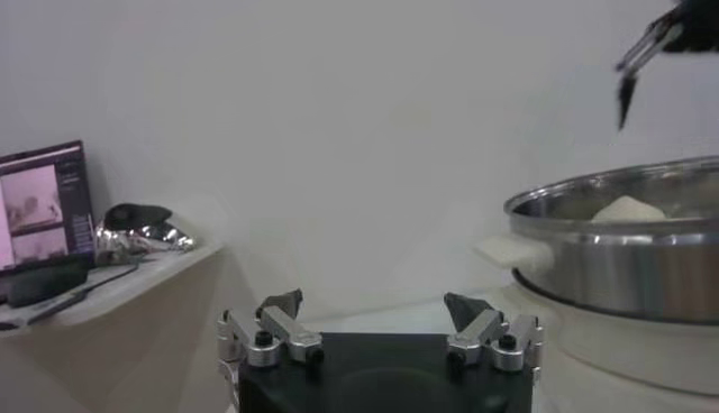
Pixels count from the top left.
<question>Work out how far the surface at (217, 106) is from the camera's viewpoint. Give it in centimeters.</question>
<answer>~70.3 cm</answer>
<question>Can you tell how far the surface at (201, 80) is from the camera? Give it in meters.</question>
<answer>~0.699 m</answer>
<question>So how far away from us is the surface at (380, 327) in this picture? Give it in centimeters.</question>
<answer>~67.3 cm</answer>
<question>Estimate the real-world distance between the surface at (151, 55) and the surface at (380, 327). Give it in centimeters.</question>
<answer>~67.1 cm</answer>
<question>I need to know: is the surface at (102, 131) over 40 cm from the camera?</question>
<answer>Yes</answer>
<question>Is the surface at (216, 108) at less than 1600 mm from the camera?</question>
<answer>Yes</answer>
